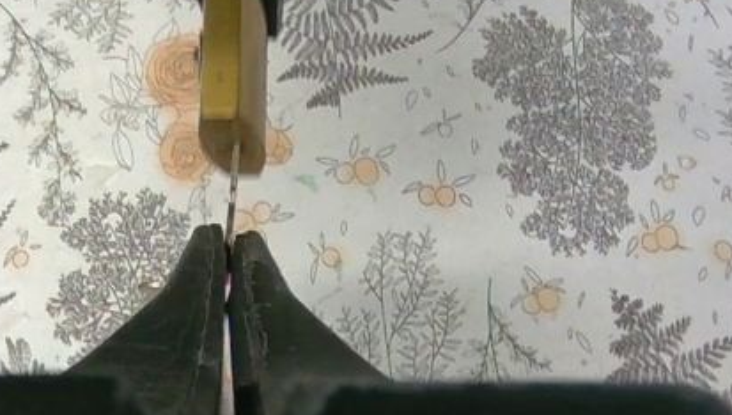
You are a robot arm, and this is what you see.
(1) Would you say the point at 676,203 lies more than 60 cm from where the camera is?
Solution: No
(2) Would you say the point at 282,295 lies more than 20 cm from where the camera is?
Solution: No
(3) Would you say the point at 502,98 lies more than 15 cm from where the camera is?
Solution: Yes
(4) Would you say the point at 358,181 lies more than 80 cm from where the camera is?
Solution: No
(5) Would you say the point at 337,146 lies more than 70 cm from where the camera is?
Solution: No
